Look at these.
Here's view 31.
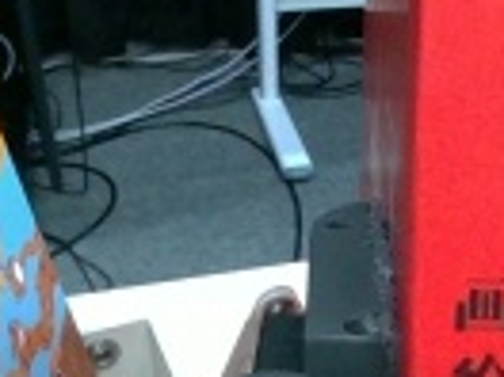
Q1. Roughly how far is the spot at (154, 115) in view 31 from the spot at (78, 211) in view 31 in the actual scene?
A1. 0.45 m

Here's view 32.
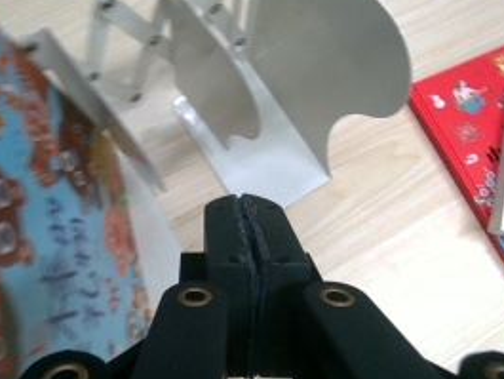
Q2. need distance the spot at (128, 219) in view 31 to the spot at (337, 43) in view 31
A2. 0.98 m

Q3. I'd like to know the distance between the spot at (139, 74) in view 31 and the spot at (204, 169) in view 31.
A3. 0.53 m

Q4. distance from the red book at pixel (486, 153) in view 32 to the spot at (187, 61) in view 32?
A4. 0.27 m

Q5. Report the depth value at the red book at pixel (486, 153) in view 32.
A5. 0.39 m

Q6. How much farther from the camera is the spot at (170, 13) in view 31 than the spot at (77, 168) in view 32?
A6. 2.08 m

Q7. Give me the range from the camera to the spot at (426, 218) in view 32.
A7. 0.38 m

